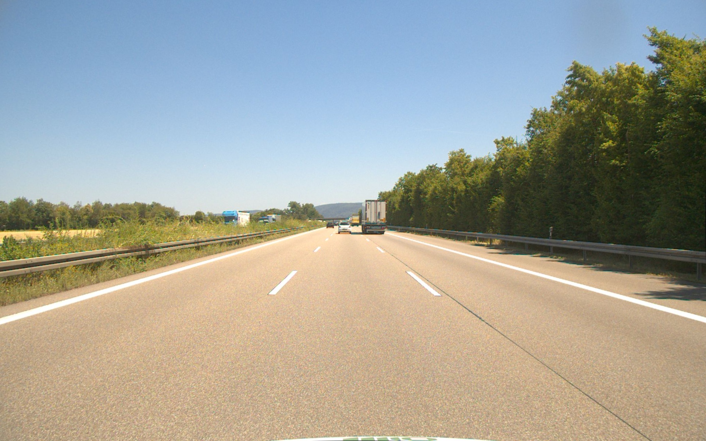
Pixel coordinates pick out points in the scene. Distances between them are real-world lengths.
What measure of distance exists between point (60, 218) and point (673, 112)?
2120cm

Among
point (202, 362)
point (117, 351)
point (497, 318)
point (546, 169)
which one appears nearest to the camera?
point (202, 362)

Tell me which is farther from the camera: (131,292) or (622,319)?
(131,292)

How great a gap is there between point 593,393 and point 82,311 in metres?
8.21

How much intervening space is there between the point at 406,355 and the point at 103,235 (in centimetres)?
1596

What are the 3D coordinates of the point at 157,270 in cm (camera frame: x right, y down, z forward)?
(-628, 159, 1853)

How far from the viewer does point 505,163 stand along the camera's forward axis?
136ft

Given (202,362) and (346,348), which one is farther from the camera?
(346,348)

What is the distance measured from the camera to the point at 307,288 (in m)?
13.9

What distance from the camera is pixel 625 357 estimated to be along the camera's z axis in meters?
6.90

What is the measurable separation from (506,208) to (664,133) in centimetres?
1915

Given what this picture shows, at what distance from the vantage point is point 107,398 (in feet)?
16.9

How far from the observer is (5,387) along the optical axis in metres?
5.42

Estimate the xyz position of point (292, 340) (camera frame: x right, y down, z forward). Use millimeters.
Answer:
(-853, 1524, 7677)

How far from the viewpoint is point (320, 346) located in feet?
23.9

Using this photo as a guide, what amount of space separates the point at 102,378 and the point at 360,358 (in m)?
2.73

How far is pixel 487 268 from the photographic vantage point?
65.7 feet

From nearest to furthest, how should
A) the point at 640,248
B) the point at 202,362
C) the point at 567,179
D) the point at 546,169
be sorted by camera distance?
the point at 202,362, the point at 640,248, the point at 567,179, the point at 546,169

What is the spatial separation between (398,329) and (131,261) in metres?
11.6

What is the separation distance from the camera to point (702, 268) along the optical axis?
1866 centimetres

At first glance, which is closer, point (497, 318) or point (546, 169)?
point (497, 318)

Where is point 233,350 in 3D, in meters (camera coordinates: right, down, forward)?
(-1.51, 1.53, 7.14)

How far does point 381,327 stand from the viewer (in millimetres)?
8514
